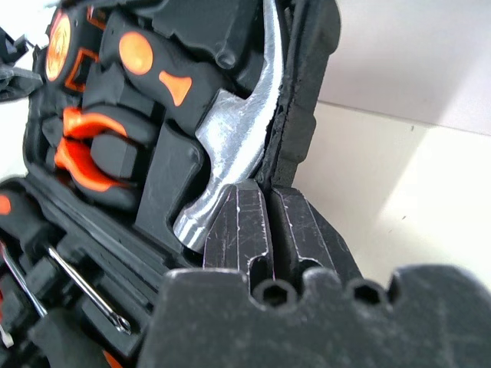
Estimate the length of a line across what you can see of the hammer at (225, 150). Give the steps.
True span: about 8.4 cm
Opposite edges: (179, 240), (282, 41)
Span in the image = sqrt((282 - 179)^2 + (240 - 41)^2) = 224 px
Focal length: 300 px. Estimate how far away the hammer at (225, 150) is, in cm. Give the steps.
Depth = focal length * true span / span in the image = 300 * 8.4 / 224 = 11.2 cm
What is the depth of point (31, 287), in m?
0.16
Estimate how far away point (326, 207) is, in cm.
13.9
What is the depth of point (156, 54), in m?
0.14
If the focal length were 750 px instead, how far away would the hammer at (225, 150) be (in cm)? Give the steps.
Depth = focal length * true span / span in the image = 750 * 8.4 / 224 = 28.1 cm
